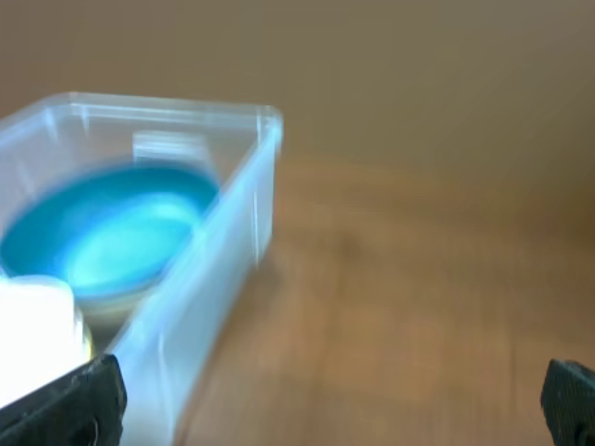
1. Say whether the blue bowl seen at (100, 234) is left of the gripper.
yes
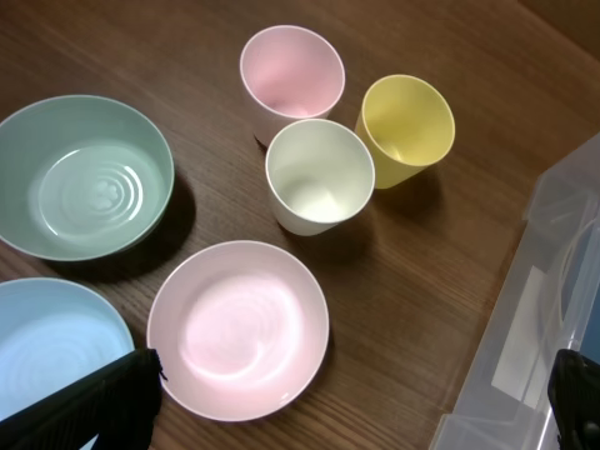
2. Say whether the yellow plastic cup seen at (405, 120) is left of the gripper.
no
